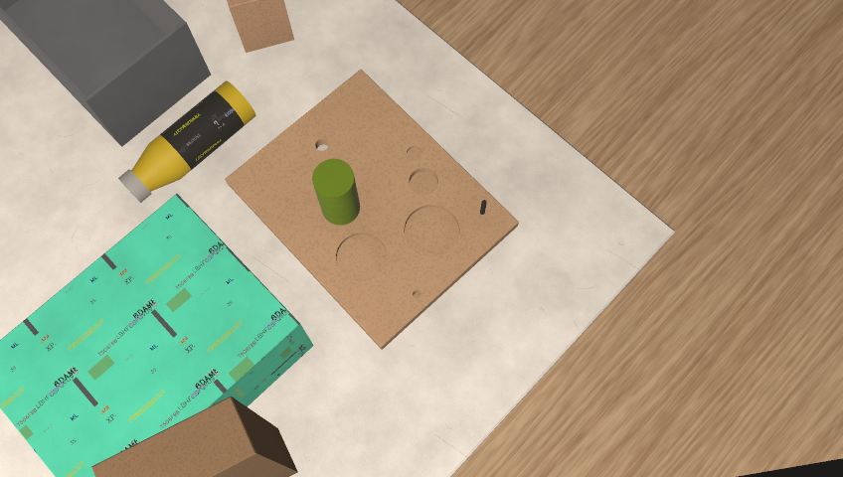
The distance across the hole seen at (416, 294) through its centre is 0.8 centimeters.
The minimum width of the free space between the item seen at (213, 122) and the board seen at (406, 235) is 2.8 centimeters.
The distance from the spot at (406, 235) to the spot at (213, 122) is 20.6 centimeters.
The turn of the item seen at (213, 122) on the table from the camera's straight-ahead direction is 46 degrees.
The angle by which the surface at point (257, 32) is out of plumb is 0 degrees.
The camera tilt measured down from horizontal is 71 degrees.
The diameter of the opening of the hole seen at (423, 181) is 2.7 centimeters.
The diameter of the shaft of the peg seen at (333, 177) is 3.6 centimeters.
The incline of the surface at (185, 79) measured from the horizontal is 90 degrees.
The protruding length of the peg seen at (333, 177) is 7.0 centimeters.
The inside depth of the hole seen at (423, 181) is 0.9 centimeters.
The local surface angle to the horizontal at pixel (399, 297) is 0 degrees.
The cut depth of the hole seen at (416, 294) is 1.0 centimeters.
